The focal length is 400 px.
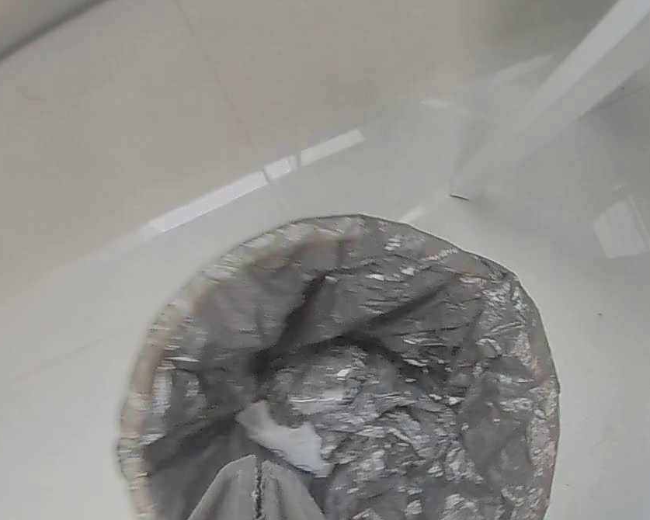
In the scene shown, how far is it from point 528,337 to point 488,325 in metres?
0.022

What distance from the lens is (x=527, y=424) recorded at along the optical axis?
0.637 ft

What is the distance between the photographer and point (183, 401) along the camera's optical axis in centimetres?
19.7

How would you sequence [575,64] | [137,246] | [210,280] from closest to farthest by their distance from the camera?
[210,280] < [575,64] < [137,246]

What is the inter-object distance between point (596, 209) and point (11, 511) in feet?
2.805

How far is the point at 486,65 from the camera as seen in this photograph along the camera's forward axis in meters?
0.487

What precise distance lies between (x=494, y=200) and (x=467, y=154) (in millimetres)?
62

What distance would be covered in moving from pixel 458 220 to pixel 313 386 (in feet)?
0.931

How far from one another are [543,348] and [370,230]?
0.108 meters

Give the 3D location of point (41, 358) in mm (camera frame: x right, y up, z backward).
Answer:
(-338, -122, -402)

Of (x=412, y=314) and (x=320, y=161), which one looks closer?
(x=412, y=314)

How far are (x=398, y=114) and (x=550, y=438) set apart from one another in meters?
0.386

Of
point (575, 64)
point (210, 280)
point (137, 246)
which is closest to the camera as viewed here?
point (210, 280)

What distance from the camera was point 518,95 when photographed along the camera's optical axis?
0.484m

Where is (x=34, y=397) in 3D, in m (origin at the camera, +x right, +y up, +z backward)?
(-0.349, -0.173, -0.395)

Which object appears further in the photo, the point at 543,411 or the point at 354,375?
the point at 354,375

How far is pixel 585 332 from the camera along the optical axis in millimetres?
455

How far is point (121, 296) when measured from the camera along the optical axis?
1.377 ft

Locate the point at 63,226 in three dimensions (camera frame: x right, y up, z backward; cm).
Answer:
(-31.6, 4.2, -42.3)

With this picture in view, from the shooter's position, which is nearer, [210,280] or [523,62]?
[210,280]

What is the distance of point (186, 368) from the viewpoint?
0.636 feet

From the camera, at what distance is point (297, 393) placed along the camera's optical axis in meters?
0.263

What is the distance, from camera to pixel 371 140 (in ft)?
1.516
